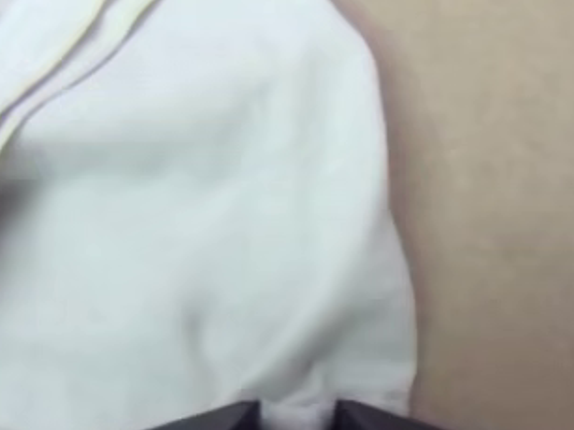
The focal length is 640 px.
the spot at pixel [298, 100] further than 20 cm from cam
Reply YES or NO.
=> NO
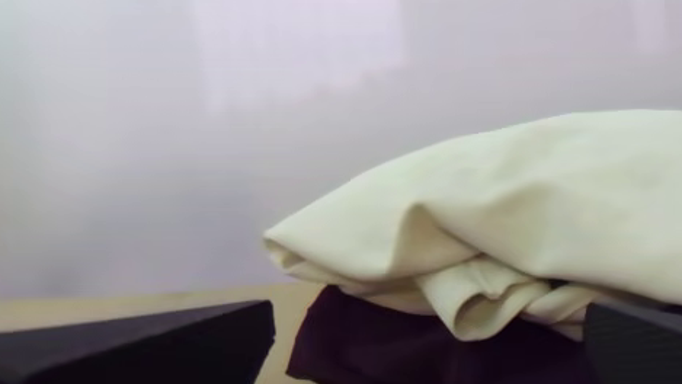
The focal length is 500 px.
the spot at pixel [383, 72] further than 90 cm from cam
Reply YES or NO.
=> NO
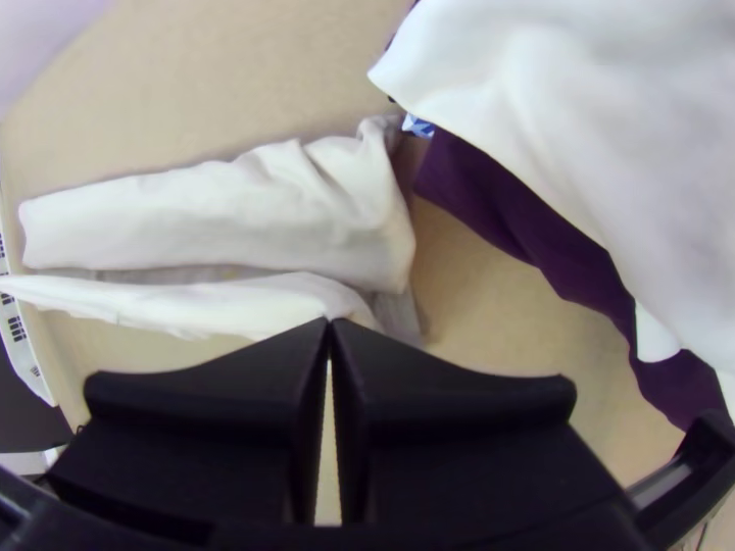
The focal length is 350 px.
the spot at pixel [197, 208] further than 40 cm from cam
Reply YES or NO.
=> NO
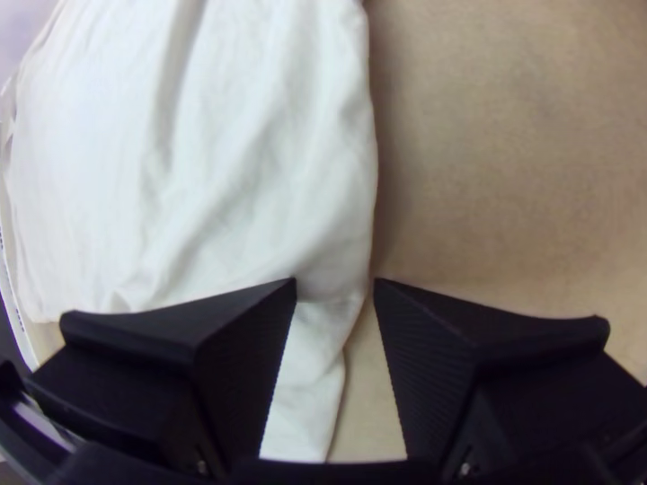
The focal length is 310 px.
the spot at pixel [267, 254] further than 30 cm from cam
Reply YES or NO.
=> NO
